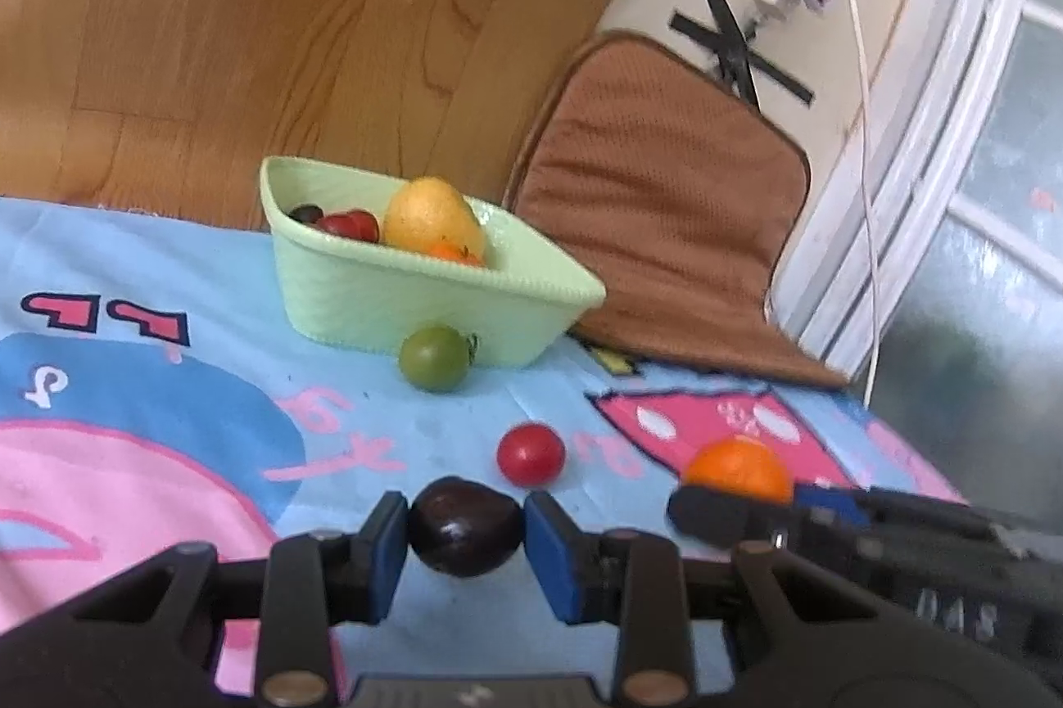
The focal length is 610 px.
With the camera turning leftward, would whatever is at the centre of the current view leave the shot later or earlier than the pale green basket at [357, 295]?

Earlier

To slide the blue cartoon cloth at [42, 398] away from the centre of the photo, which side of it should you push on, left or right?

Right

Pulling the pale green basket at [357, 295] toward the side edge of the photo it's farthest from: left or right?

Right

